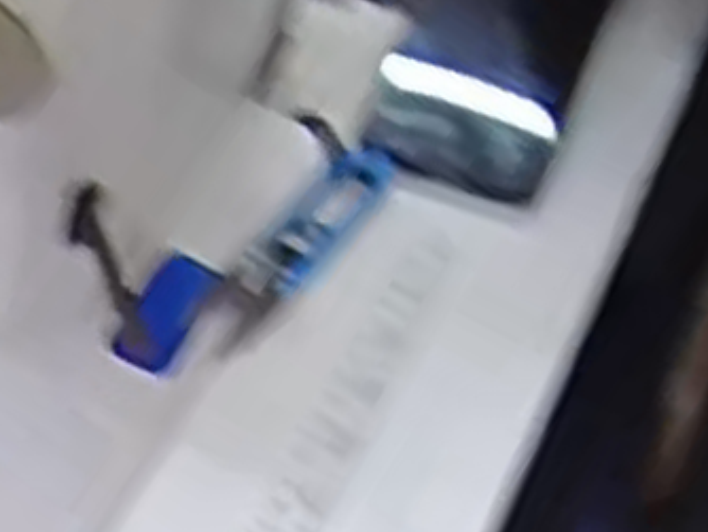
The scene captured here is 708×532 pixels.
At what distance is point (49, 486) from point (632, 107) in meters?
0.334

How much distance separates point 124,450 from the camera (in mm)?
530

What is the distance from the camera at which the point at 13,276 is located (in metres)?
0.523

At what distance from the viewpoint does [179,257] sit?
59.5 cm

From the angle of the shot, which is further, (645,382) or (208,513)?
(645,382)

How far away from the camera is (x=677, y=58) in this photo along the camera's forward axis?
71.7 cm

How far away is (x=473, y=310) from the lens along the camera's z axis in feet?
2.053

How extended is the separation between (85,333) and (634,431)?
0.287m

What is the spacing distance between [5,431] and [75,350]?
0.040 meters

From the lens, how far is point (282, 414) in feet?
1.814

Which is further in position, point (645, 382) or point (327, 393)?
point (645, 382)

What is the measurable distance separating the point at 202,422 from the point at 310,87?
0.651 feet

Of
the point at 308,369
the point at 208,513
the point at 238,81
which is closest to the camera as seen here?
the point at 208,513

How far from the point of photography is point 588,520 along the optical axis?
2.374 ft

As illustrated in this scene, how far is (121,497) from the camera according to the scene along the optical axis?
1.701 ft

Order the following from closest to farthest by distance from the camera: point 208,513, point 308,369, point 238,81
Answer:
point 208,513 → point 308,369 → point 238,81

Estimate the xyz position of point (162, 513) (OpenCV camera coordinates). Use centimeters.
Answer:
(-6.5, 8.4, 51.4)

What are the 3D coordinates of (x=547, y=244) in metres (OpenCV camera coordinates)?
(0.081, -0.008, 0.661)

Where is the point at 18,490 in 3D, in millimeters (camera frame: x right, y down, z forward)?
(-114, 76, 508)

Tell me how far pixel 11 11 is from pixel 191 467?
7.11 inches

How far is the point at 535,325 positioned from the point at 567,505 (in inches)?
4.95

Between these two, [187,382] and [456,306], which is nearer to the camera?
[187,382]

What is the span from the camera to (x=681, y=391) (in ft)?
2.323
